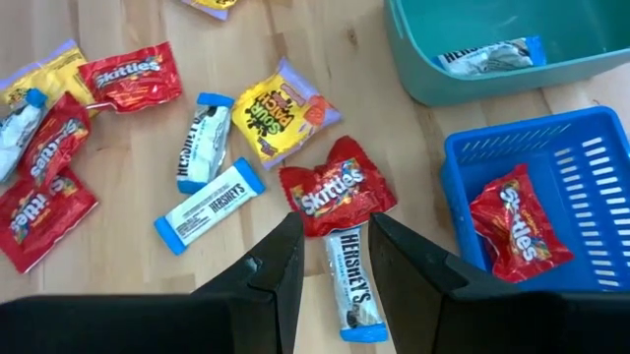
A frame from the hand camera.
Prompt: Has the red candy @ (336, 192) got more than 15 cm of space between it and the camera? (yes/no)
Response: Yes

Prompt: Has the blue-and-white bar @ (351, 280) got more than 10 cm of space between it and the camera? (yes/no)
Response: Yes

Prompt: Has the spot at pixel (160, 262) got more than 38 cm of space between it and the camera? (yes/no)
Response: No

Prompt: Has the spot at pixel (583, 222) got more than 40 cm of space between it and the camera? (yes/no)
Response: No

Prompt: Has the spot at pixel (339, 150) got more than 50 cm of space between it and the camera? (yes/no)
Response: No

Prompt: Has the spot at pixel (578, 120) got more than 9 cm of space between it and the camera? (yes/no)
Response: Yes

